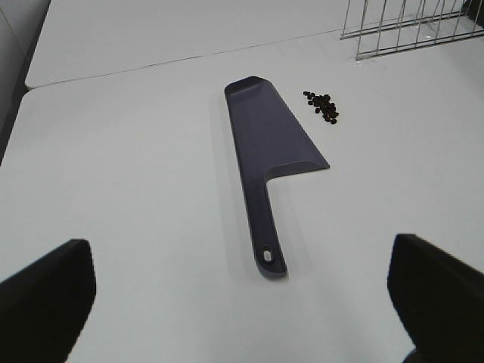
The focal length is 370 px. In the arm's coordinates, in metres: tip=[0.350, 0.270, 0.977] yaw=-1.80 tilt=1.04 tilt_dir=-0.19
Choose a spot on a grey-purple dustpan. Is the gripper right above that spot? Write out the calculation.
Grey-purple dustpan: at (269, 149)
Spot straight below the gripper: below the image
Error right in the image: about 0.028 m
Error up in the image: about 0.292 m
Image right, in the arm's axes = (cos(yaw), sin(yaw)) = (cos(-1.80), sin(-1.80)) = (-0.227, -0.974)
Image up, in the arm's axes = (-sin(yaw), cos(yaw)) = (0.974, -0.227)
Move = error right * image right + error up * image up = 0.028 * (-0.227, -0.974) + 0.292 * (0.974, -0.227) = (0.278, -0.094) m
Goal = tip + move = (0.350, 0.270) + (0.278, -0.094) = (0.628, 0.176) m
Length of the move = sqrt(0.278^2 + (-0.094)^2) = 0.293 m
Lined up (within 0.02 m)? 0.293 >= 0.02, so no
